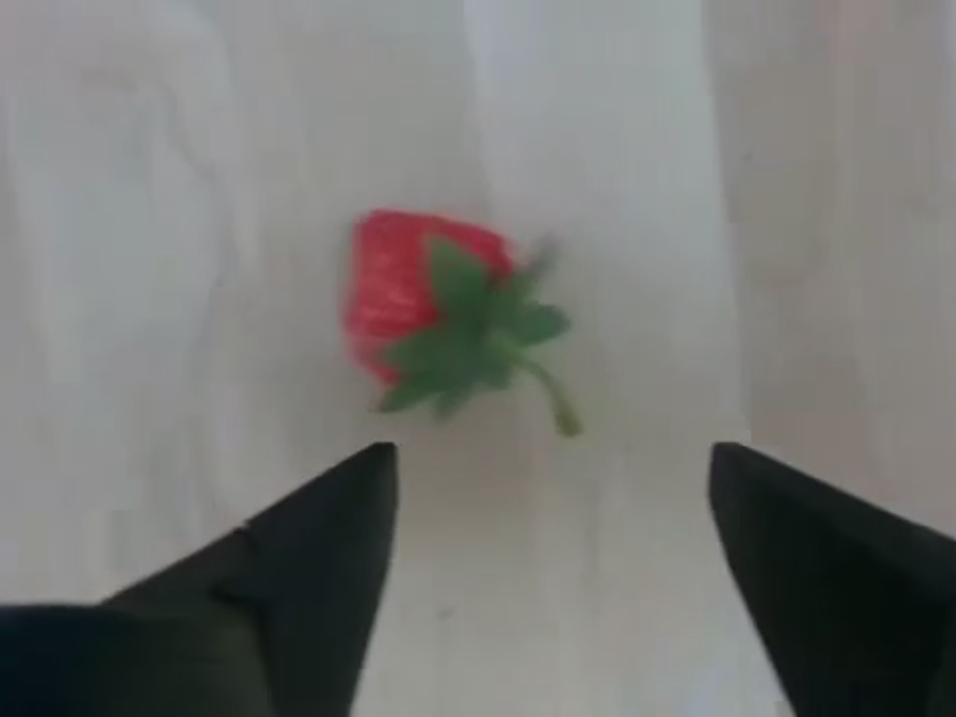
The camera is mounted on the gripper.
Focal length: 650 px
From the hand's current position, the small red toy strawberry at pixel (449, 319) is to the left.
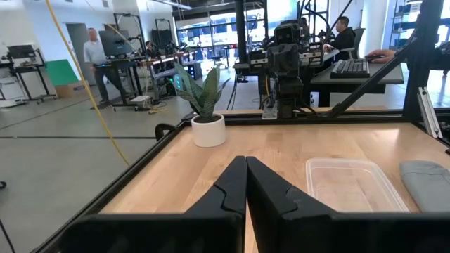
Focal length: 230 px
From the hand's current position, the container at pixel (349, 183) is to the right.
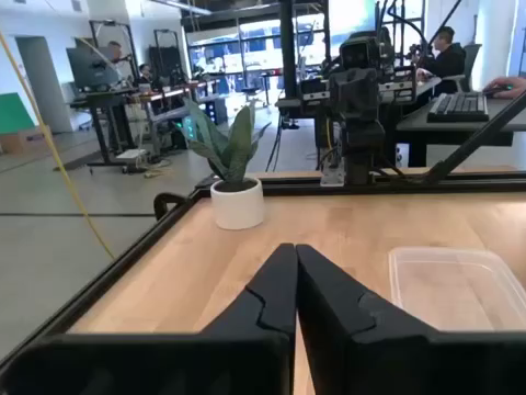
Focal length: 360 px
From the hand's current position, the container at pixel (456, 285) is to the right.
